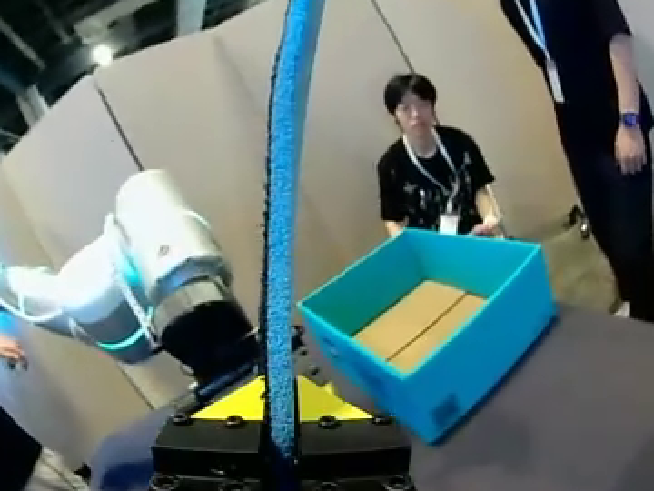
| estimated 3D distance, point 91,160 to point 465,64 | 191 centimetres |
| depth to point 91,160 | 143 centimetres |
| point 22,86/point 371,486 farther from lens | point 22,86 |
